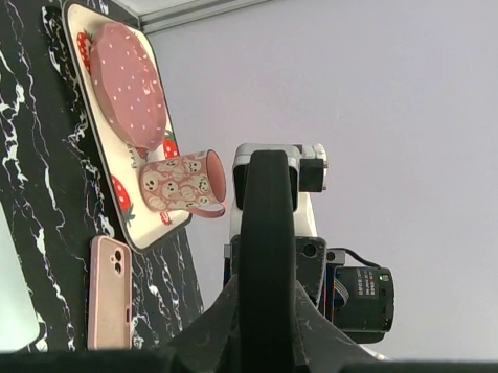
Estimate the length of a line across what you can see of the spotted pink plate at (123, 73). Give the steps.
Actual span ≈ 19.0 cm
Opposite edges: (109, 22), (145, 149)
Span in the image = √((145 − 109)² + (149 − 22)²) = 132 px
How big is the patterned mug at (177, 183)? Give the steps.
Actual span ≈ 13.5 cm
Opposite edges: (140, 183), (225, 183)
Span in the image = 225 − 140 = 85 px
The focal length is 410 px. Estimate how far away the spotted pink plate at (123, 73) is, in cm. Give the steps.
Depth = focal length × actual span / span in the image = 410 × 19.0 / 132 = 59.0 cm
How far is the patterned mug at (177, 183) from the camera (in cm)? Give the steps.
Depth = focal length × actual span / span in the image = 410 × 13.5 / 85 = 65.1 cm
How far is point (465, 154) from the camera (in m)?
0.767
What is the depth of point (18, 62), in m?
0.441
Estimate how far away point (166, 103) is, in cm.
83.9
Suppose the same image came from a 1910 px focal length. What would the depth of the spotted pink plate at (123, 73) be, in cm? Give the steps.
Depth = focal length × actual span / span in the image = 1910 × 19.0 / 132 = 274.9 cm
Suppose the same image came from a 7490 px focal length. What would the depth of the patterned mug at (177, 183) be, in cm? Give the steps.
Depth = focal length × actual span / span in the image = 7490 × 13.5 / 85 = 1189.6 cm
